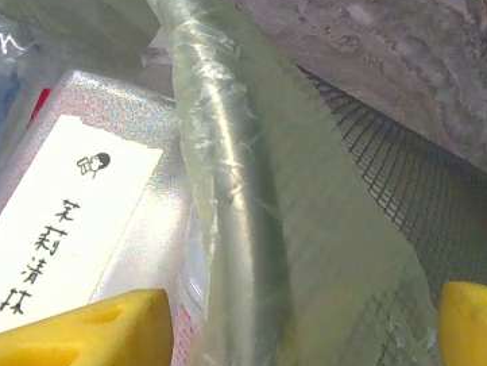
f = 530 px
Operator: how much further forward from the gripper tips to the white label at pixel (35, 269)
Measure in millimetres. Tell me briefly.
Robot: 32 mm ahead.
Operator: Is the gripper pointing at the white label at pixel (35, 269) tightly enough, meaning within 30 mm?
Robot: No.
